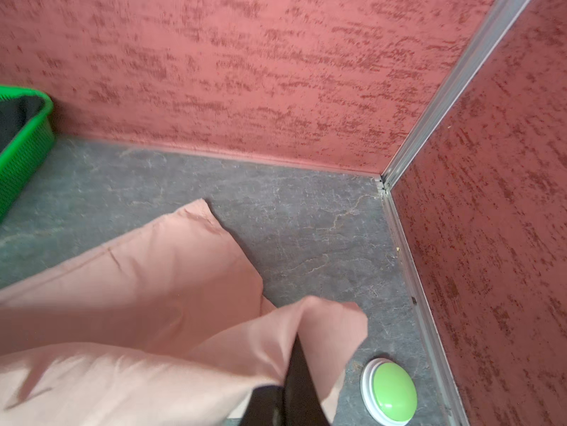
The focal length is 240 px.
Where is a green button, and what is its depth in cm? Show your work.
Position in the image: (393, 391)
Edge pixels: (360, 391), (416, 391)
Span in the image = 416 - 360 = 56 px
Physical span ≈ 8.5 cm
Depth = focal length × physical span / span in the image = 240 × 8.5 / 56 = 36.4 cm
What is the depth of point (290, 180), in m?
0.65
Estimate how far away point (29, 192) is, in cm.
50.6
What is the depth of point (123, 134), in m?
0.64
